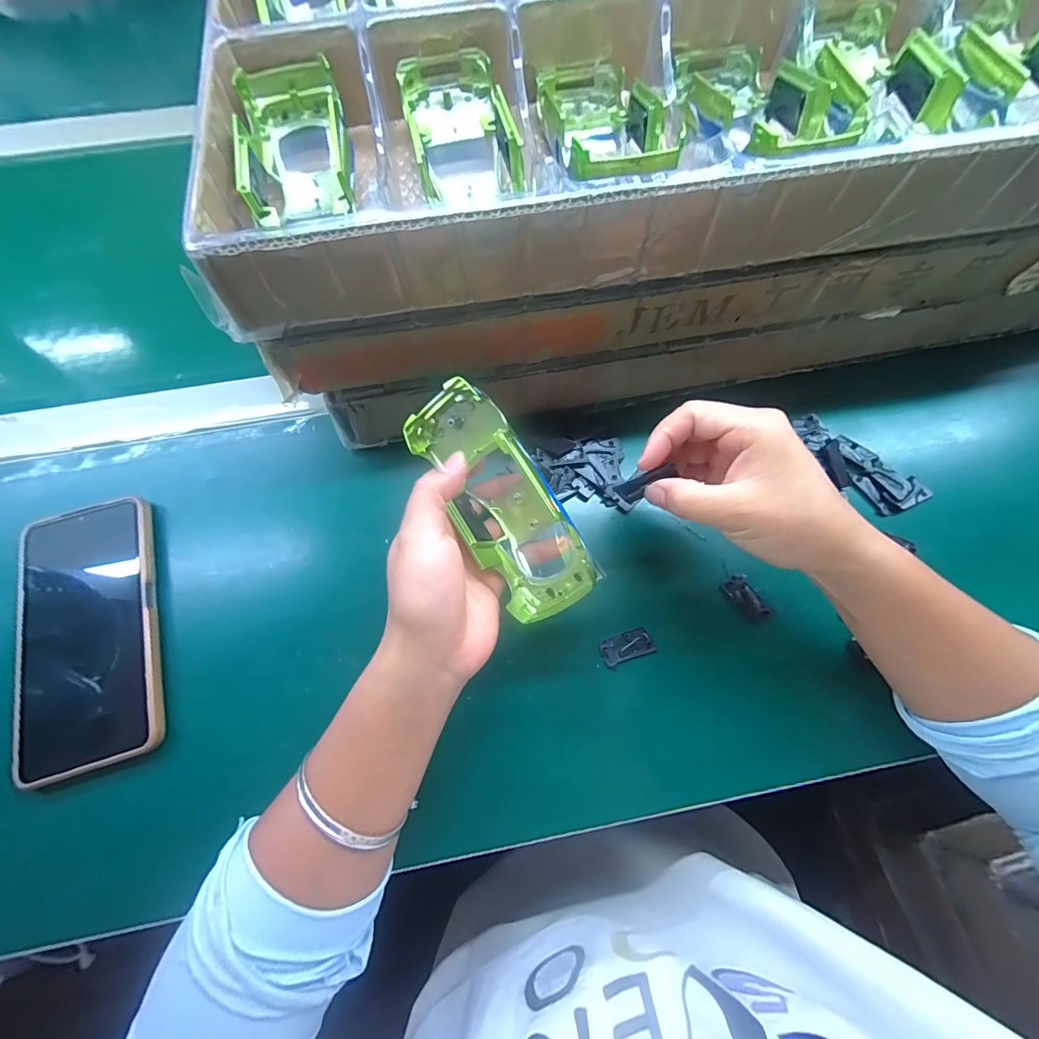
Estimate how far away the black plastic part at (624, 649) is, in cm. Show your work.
Edges: (601, 658), (651, 638)
Physical span ≈ 3.5 cm
Span in pixels = sqrt((651 - 601)^2 + (658 - 638)^2) = 54 px
Focal length ≈ 440 px
Distance = focal length * physical span / span in pixels = 440 * 3.5 / 54 = 28.5 cm
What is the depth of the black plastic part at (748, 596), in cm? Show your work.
Edges: (729, 577), (765, 620)
Physical span ≈ 3.8 cm
Span in pixels = sqrt((765 - 729)^2 + (620 - 577)^2) = 56 px
Distance = focal length * physical span / span in pixels = 440 * 3.8 / 56 = 29.9 cm
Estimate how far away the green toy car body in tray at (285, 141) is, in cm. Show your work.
Edges: (295, 62), (294, 222)
Physical span ≈ 8.8 cm
Span in pixels = sqrt((295 - 294)^2 + (222 - 62)^2) = 160 px
Distance = focal length * physical span / span in pixels = 440 * 8.8 / 160 = 24.2 cm
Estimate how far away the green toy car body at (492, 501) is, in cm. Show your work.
Edges: (433, 398), (568, 608)
Physical span ≈ 14.2 cm
Span in pixels = sqrt((568 - 433)^2 + (608 - 398)^2) = 250 px
Distance = focal length * physical span / span in pixels = 440 * 14.2 / 250 = 25.0 cm
